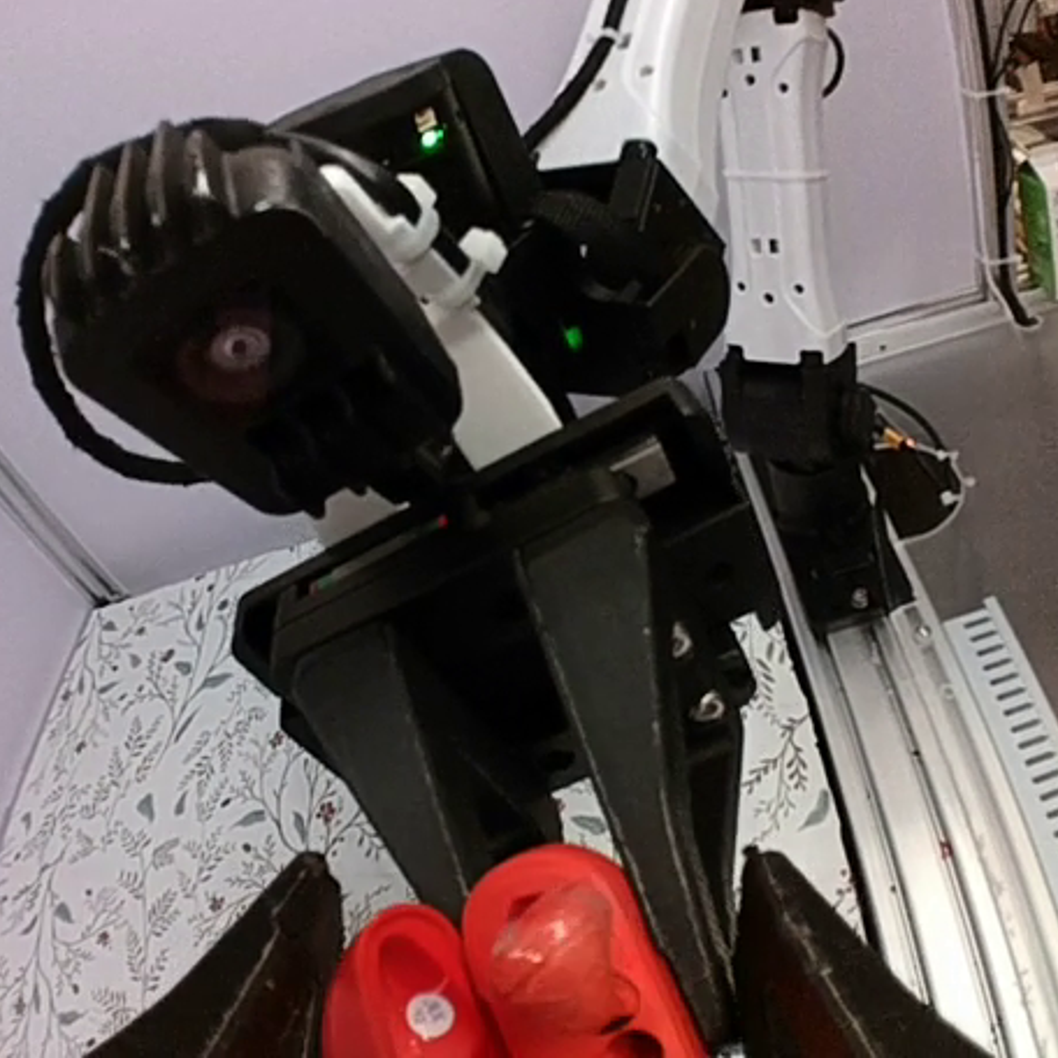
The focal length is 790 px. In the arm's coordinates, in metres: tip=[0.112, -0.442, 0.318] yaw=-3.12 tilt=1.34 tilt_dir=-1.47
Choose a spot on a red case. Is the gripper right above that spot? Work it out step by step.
Red case: at (662, 1024)
Spot straight below the gripper: (541, 891)
Offset right in the picture ≈ 0.014 m
Offset up in the picture ≈ -0.019 m
Picture right, in the arm's axes = (cos(yaw), sin(yaw)) = (cos(-3.12), sin(-3.12)) = (-1.000, -0.022)
Picture up, in the arm's axes = (-sin(yaw), cos(yaw)) = (0.022, -1.000)
Move = offset right · picture right + offset up · picture up = 0.014 · (-1.000, -0.022) + (-0.019) · (0.022, -1.000) = (-0.014, 0.019) m
Goal = tip + move = (0.112, -0.442) + (-0.014, 0.019) = (0.098, -0.423) m
Length of the move = √((-0.014)² + 0.019²) = 0.024 m
Lined up (within 0.02 m)? 0.024 ≥ 0.02, so no
